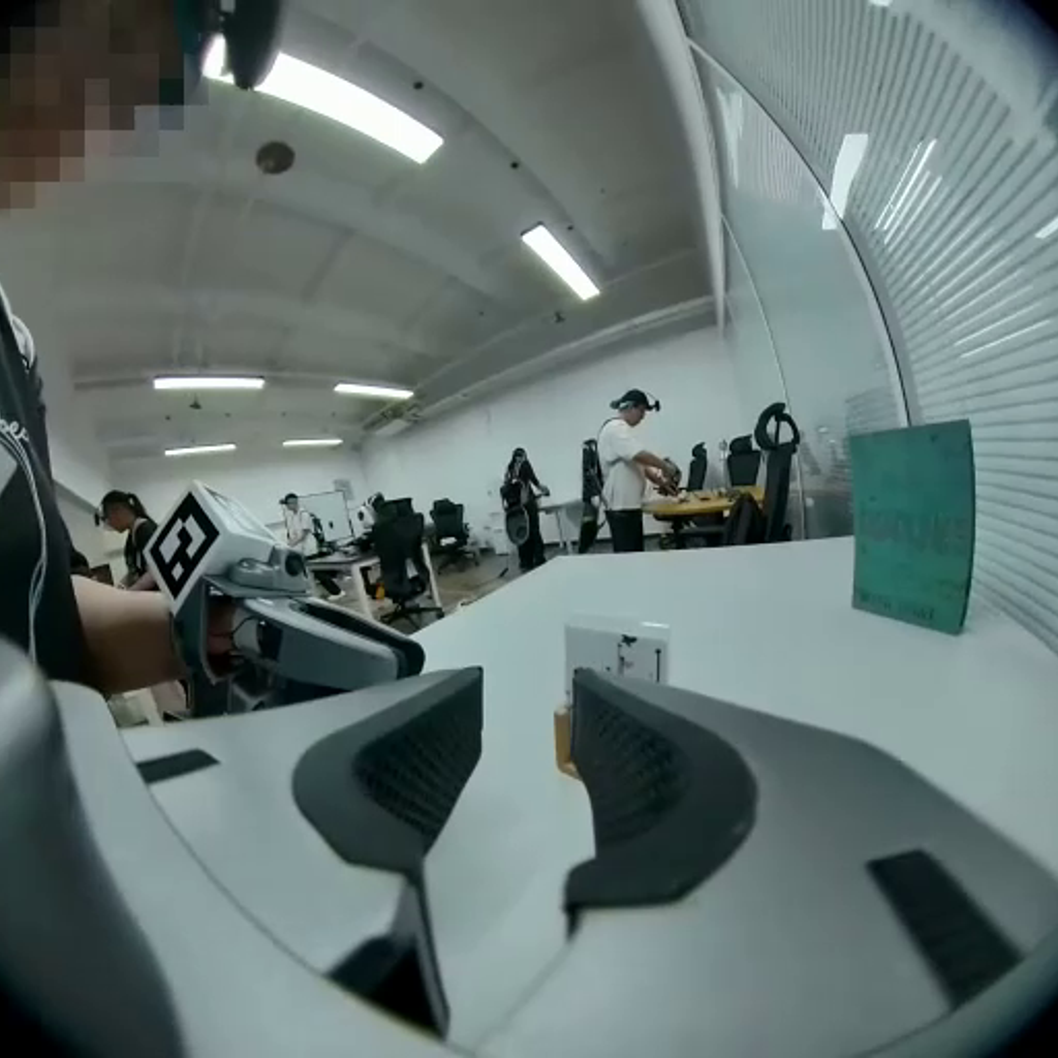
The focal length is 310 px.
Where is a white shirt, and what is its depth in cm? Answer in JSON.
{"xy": [616, 447], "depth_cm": 215.1}
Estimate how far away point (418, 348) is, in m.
4.489
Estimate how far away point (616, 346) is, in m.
3.913
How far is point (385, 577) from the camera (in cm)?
250.7
